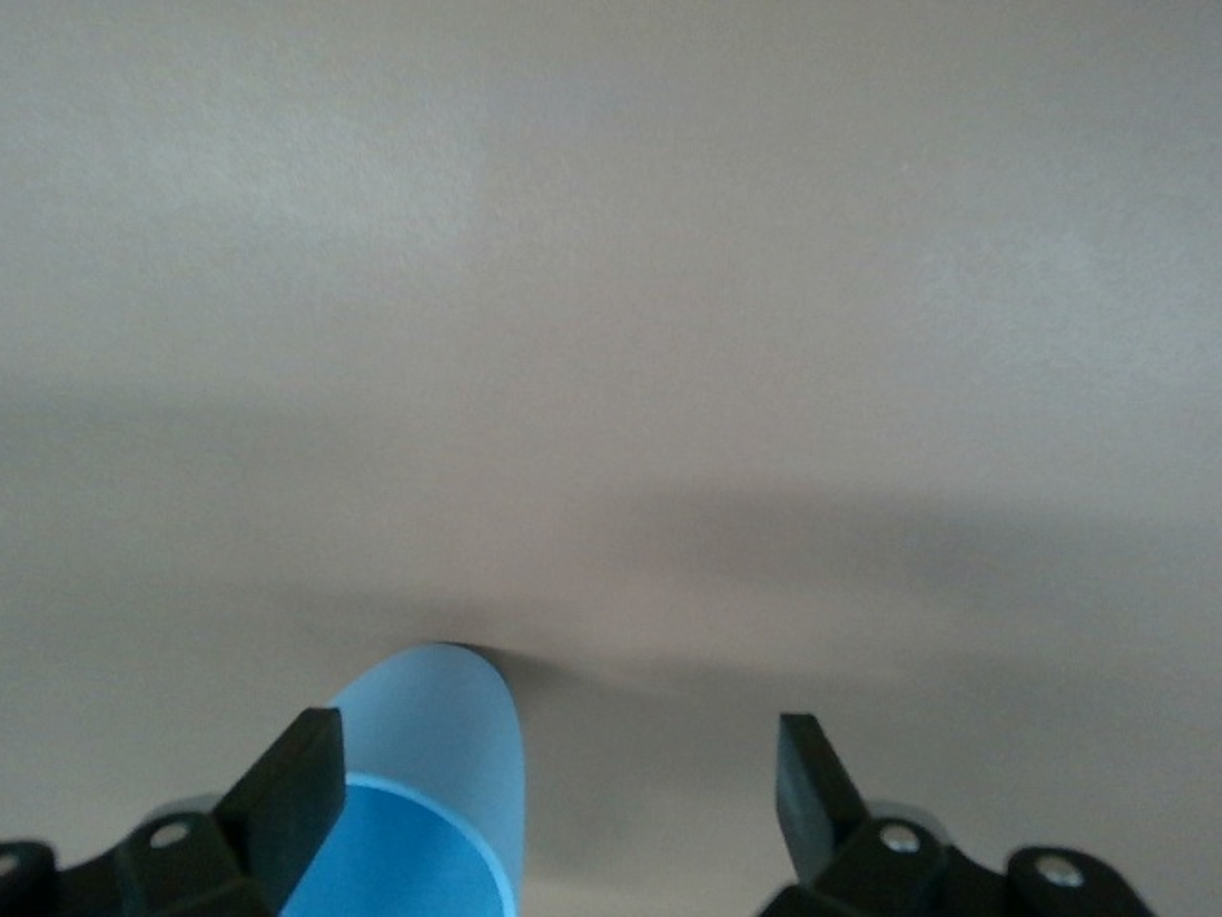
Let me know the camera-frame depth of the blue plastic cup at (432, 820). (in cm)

23.9

